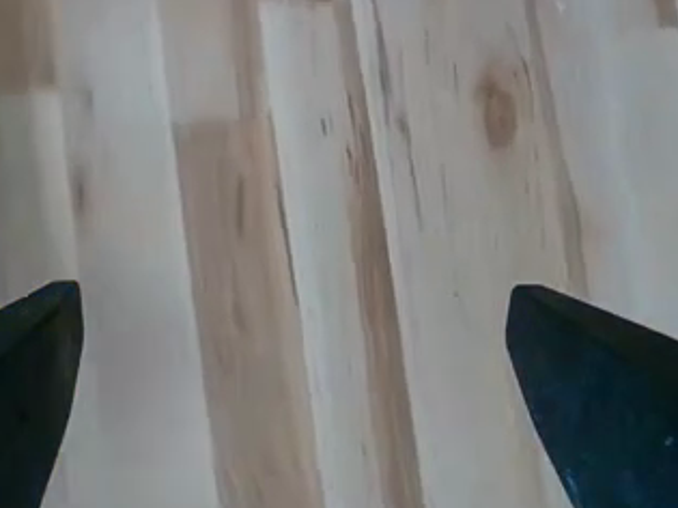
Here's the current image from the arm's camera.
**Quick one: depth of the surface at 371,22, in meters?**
around 0.318 m

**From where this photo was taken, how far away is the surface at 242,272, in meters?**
around 0.292 m

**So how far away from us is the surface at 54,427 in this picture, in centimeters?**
around 9.1 cm

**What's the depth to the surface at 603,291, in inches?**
around 13.9 in

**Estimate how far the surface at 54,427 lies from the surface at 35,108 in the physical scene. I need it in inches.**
around 8.3 in

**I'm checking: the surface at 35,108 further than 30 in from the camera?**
no

